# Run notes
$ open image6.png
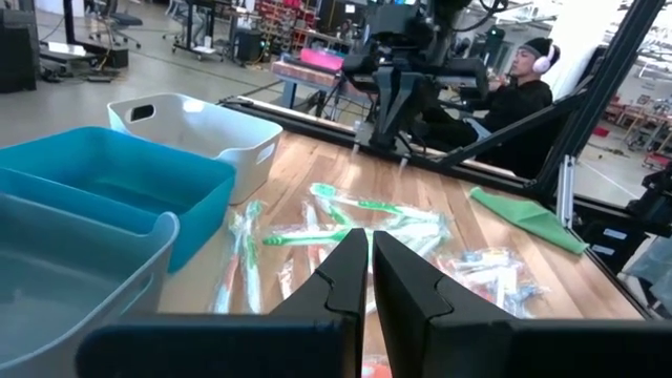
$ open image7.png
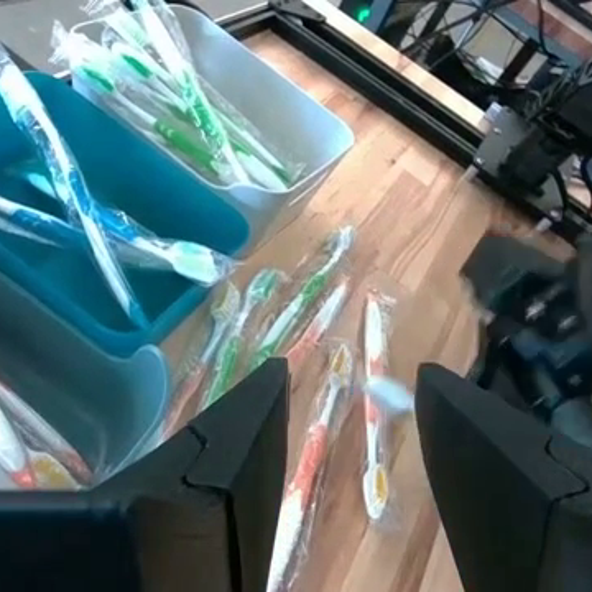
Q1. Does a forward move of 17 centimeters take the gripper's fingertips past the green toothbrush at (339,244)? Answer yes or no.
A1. No.

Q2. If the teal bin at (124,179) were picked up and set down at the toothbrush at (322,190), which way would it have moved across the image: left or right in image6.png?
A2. Right.

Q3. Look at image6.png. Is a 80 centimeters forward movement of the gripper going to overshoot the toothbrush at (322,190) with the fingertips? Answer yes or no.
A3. Yes.

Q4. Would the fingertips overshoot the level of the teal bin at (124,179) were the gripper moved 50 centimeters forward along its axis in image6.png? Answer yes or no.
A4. Yes.

